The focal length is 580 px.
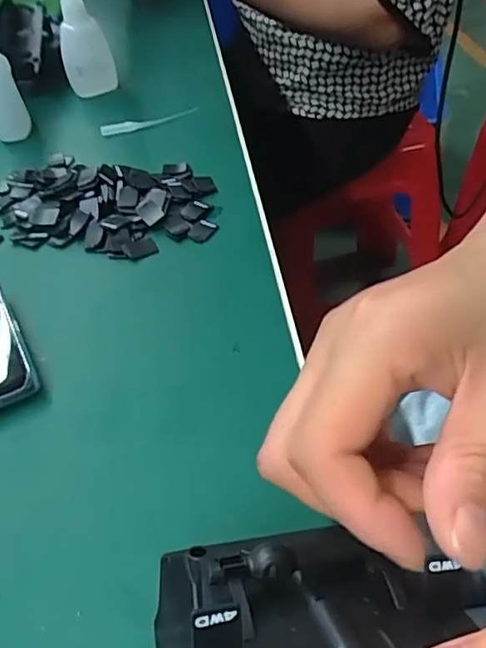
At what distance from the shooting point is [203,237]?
0.986 ft

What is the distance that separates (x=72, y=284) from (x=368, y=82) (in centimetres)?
61.1

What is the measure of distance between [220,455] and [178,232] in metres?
0.14

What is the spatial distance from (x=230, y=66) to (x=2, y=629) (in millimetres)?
768

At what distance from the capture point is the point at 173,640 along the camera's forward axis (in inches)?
6.05

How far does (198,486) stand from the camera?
7.77 inches

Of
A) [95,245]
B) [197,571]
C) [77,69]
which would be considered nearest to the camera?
[197,571]

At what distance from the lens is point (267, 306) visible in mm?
263

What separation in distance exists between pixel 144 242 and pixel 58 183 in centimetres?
7.3

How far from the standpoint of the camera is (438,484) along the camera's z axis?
0.435 feet

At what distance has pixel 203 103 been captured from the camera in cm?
40.4

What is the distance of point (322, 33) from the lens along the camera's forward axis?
0.66m

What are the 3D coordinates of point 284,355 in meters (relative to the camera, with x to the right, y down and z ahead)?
(0.017, 0.013, 0.240)

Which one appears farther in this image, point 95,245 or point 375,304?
point 95,245

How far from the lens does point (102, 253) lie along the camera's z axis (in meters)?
0.30

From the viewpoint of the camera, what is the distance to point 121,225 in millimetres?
305

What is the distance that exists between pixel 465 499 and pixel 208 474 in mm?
96

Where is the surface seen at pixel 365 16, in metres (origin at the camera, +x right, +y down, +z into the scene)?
(0.127, -0.318, 0.607)

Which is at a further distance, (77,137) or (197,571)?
(77,137)

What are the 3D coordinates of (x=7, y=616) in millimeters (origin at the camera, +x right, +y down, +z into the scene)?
(-72, 89, 176)

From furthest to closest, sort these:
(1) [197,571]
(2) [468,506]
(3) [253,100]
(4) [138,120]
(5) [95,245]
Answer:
(3) [253,100] > (4) [138,120] > (5) [95,245] > (1) [197,571] > (2) [468,506]

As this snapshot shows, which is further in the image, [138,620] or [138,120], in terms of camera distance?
[138,120]

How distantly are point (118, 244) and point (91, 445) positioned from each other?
0.12 metres
